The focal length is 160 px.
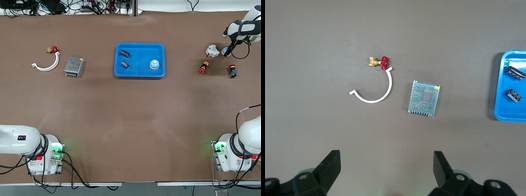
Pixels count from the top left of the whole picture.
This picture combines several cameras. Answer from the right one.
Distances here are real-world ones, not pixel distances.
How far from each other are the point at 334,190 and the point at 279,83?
0.535 metres

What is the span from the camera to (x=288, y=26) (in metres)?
0.633

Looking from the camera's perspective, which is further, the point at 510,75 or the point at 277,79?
the point at 277,79

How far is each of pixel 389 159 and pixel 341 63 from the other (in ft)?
1.487

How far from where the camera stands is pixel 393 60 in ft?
2.052

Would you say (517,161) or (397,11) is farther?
(517,161)

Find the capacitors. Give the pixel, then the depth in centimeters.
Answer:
(514, 73), 57.2 centimeters

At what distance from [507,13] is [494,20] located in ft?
0.168

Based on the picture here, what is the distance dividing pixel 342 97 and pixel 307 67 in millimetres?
190

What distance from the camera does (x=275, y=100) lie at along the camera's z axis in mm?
678

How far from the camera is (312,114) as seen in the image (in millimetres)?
677

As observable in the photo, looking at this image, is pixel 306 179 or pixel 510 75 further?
pixel 510 75

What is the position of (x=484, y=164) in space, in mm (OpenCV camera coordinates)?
(367, 273, 657)

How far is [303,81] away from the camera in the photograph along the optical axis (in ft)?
2.165

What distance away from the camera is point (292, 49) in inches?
25.38

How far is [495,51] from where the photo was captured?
597 millimetres

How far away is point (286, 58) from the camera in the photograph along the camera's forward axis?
0.651 metres

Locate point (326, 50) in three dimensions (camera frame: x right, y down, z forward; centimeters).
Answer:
(-28.7, -20.1, 63.7)
